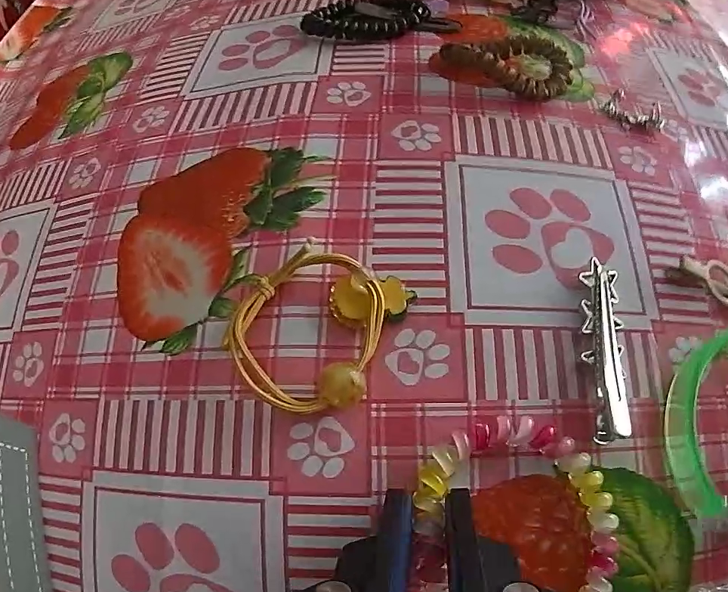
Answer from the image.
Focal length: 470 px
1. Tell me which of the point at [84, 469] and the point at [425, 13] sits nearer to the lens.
point at [84, 469]
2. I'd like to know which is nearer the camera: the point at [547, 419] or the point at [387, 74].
point at [547, 419]
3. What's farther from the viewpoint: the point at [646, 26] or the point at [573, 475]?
point at [646, 26]
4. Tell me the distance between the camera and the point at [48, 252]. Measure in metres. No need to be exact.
0.18
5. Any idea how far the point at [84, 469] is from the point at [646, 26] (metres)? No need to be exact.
0.38
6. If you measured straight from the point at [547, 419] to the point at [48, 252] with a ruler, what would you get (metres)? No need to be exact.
0.22
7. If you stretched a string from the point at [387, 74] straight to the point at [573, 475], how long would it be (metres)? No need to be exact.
0.19
